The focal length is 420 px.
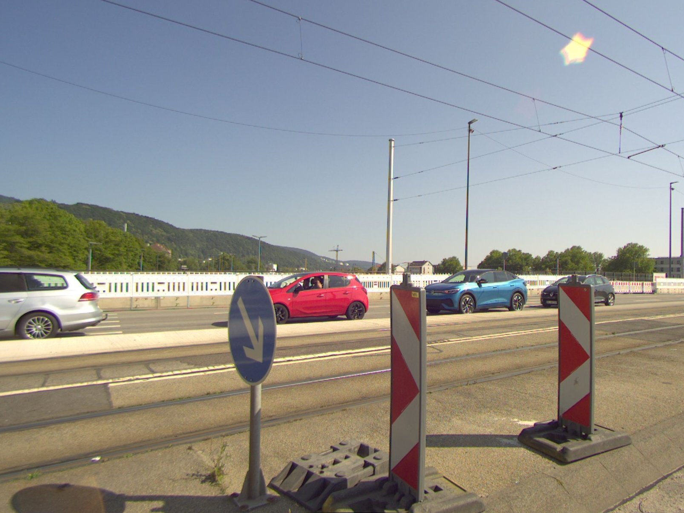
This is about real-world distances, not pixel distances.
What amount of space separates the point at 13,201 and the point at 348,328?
178 feet

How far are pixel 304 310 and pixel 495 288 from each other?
764cm

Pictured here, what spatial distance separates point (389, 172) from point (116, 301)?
56.5 ft

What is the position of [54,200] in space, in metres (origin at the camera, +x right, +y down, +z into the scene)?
(-39.62, -7.43, 59.74)

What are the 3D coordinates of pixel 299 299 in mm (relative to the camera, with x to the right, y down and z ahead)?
(-1170, 1137, 11796)

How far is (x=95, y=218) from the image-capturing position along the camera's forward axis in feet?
222

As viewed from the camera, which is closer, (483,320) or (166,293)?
(483,320)

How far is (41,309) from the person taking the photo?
8.63m

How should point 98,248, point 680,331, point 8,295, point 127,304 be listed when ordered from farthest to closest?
point 98,248
point 127,304
point 680,331
point 8,295

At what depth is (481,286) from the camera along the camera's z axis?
1492 centimetres

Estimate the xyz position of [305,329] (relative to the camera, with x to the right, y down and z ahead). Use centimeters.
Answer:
(-78, 153, 921)

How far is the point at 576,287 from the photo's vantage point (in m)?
3.12

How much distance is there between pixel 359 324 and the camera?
9885 millimetres

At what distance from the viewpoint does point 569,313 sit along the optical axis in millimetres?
3160

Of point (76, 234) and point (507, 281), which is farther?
point (76, 234)

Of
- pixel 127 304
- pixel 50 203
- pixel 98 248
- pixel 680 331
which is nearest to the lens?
pixel 680 331

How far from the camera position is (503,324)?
1002 centimetres

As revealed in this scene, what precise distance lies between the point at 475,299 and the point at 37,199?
59697 mm

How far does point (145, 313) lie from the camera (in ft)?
47.4

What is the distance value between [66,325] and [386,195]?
20854mm

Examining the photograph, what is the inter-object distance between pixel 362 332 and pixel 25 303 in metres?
6.68

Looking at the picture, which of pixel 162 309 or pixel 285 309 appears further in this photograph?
pixel 162 309

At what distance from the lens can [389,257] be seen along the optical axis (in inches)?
1062
